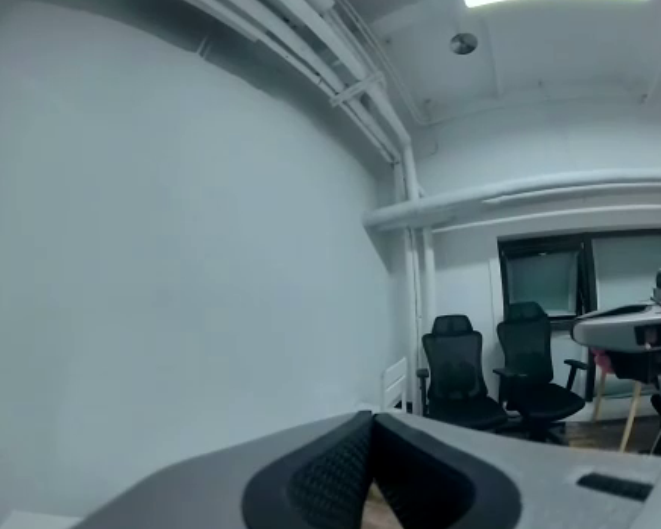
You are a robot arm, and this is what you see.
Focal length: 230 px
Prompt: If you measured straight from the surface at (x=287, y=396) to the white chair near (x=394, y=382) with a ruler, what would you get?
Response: Approximately 0.67 metres.

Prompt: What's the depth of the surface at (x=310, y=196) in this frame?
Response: Approximately 1.65 metres.

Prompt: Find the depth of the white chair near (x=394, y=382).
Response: Its depth is about 1.26 metres.

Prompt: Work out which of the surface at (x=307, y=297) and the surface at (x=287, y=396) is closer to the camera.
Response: The surface at (x=287, y=396) is nearer.

